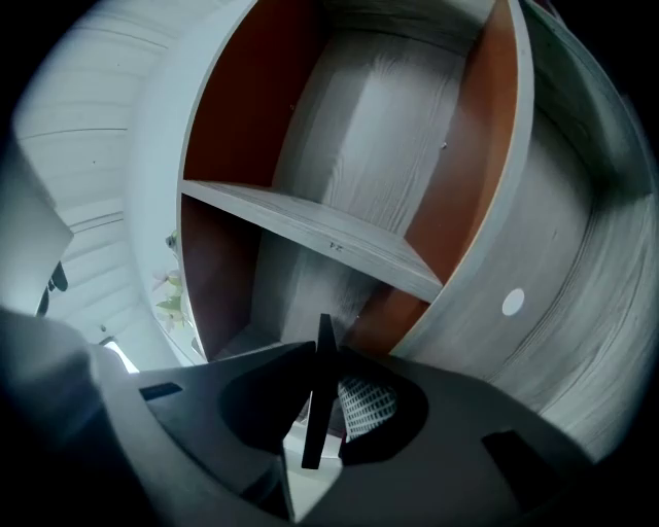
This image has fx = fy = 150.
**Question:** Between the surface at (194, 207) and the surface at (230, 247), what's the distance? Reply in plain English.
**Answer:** 0.078 metres or so.

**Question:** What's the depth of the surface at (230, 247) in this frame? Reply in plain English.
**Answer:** That's 0.198 metres.

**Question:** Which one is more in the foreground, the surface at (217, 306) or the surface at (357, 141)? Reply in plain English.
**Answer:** It looks like the surface at (357, 141) is nearer.

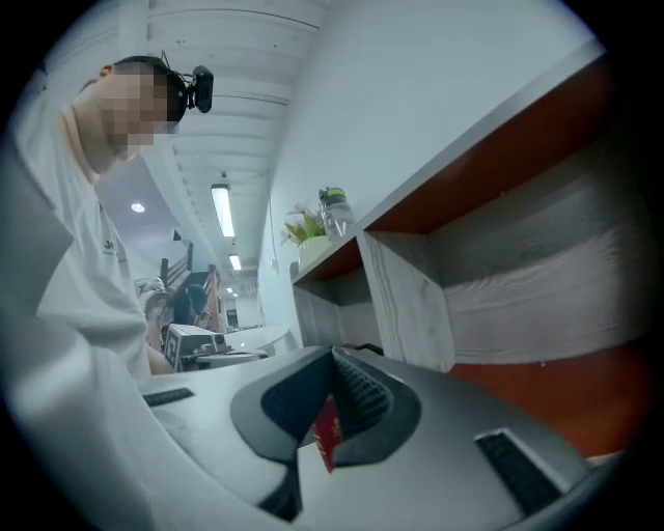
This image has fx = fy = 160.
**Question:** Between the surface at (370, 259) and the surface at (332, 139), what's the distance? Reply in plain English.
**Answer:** 0.471 metres or so.

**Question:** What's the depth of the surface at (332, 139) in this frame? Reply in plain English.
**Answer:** That's 0.417 metres.

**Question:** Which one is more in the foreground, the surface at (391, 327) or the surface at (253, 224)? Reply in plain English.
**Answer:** It looks like the surface at (391, 327) is nearer.

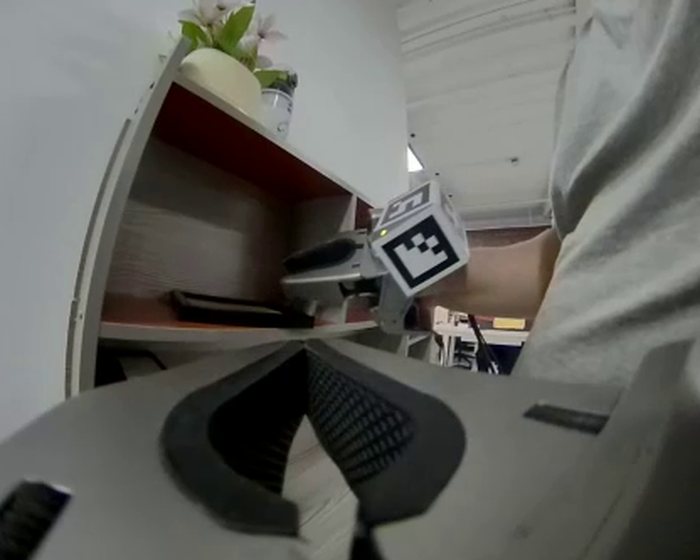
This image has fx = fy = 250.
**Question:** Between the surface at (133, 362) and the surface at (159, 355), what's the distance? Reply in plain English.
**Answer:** 0.053 metres or so.

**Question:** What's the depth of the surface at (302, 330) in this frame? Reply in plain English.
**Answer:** That's 0.323 metres.

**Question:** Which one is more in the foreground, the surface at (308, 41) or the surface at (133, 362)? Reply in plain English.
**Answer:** It looks like the surface at (133, 362) is nearer.

